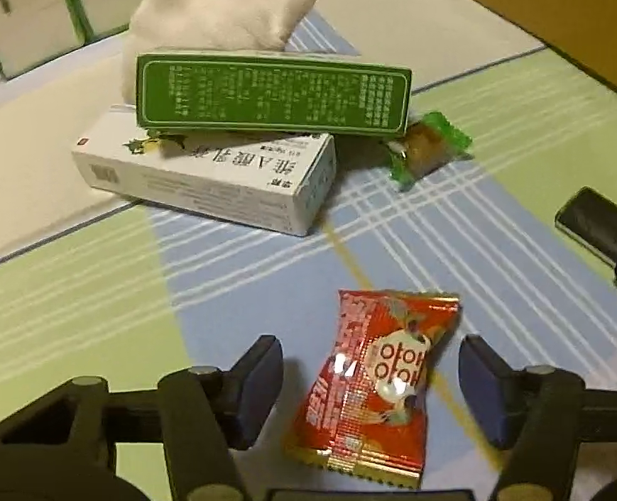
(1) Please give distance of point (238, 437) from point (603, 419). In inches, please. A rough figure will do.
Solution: About 3 in apart.
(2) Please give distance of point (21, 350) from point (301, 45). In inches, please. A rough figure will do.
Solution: About 10 in apart.
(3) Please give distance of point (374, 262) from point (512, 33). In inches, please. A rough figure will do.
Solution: About 8 in apart.
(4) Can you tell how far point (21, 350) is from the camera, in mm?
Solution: 199 mm or so.
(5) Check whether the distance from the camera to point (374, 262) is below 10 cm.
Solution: Nope
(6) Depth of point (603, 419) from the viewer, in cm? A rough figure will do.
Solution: That's 9 cm.
